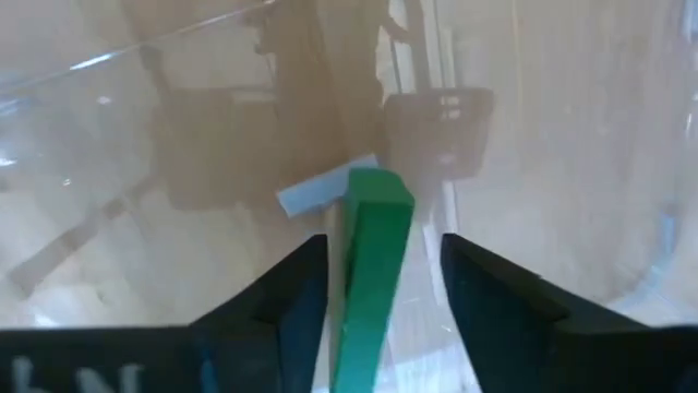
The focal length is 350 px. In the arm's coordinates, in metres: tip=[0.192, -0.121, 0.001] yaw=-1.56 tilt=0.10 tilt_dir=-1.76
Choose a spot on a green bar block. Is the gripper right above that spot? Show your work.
Green bar block: at (370, 257)
Spot straight below the gripper: (380, 253)
Gap right in the image ≈ -0.007 m
Gap up in the image ≈ 0.013 m
Image right, in the arm's axes = (cos(yaw), sin(yaw)) = (cos(-1.56), sin(-1.56)) = (0.011, -1.000)
Image up, in the arm's axes = (-sin(yaw), cos(yaw)) = (1.000, 0.011)
Move = gap right × image right + gap up × image up = -0.007 × (0.011, -1.000) + 0.013 × (1.000, 0.011) = (0.013, 0.007) m
Goal = tip + move = (0.192, -0.121) + (0.013, 0.007) = (0.205, -0.114) m
Length of the move = √(0.013² + 0.007²) = 0.015 m
Lined up (within 0.02 m)? 0.015 < 0.02, so yes
